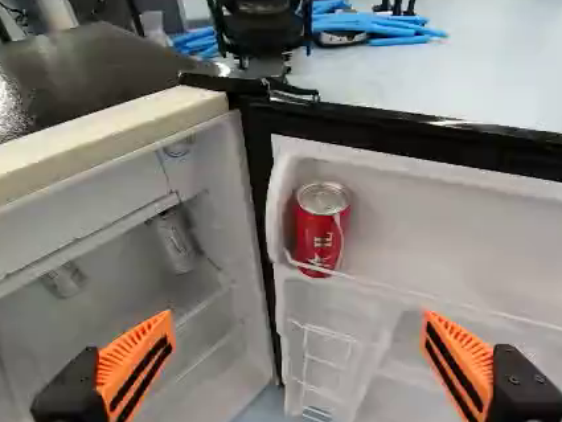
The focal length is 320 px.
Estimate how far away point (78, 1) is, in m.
2.325
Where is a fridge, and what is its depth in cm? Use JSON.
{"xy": [5, 138], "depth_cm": 25.5}
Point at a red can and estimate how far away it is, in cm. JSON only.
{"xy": [321, 228], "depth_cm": 31.0}
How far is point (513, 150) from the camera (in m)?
0.259
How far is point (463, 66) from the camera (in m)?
2.546
